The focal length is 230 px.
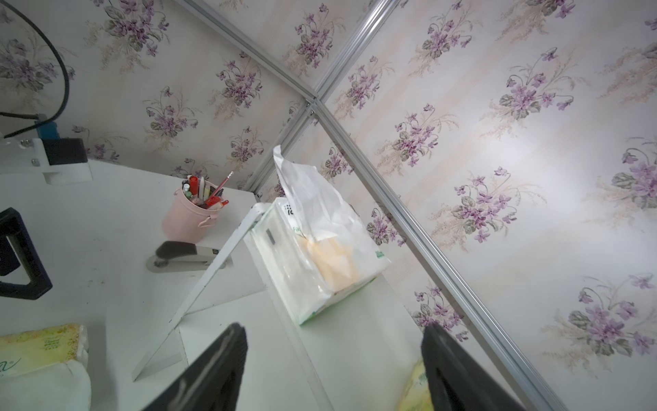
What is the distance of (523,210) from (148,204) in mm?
793

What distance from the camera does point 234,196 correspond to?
2.518 feet

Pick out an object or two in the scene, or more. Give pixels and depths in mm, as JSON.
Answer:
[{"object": "white pack", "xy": [319, 249], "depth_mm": 192}]

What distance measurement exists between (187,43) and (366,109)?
0.45 meters

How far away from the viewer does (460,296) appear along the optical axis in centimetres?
43.0

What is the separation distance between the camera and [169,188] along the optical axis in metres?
0.61

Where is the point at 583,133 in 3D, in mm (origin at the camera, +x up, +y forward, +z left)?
(113, 394, -433)

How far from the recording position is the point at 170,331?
0.924ft

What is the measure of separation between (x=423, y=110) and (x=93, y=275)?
72.3 centimetres

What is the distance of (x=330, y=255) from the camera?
0.20m

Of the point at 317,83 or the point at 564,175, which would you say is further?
the point at 317,83

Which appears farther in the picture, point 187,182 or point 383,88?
point 383,88

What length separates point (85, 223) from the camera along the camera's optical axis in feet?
1.41

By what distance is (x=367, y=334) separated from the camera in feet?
0.77

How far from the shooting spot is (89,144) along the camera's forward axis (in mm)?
553

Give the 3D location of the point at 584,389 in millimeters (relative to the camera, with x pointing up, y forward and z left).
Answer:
(-265, 352, -389)

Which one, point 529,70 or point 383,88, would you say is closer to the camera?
point 529,70

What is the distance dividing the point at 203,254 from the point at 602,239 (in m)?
0.72
